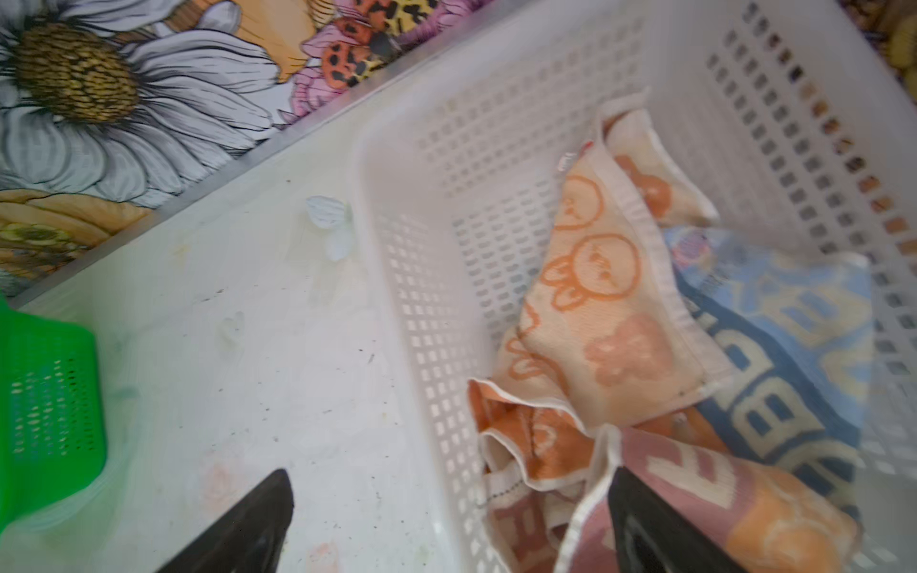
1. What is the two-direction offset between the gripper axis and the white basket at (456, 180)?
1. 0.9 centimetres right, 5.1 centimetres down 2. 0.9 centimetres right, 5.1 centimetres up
2
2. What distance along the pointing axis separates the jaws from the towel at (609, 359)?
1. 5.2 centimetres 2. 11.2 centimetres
2
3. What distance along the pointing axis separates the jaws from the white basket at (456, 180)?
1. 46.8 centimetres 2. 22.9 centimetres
2
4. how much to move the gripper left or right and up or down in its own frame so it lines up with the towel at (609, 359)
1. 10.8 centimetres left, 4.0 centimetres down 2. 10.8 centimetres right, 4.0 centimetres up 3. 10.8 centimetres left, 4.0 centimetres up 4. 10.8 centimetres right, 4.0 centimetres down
4
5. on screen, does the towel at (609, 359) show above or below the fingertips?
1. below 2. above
2
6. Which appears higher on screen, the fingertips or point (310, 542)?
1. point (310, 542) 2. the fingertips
2
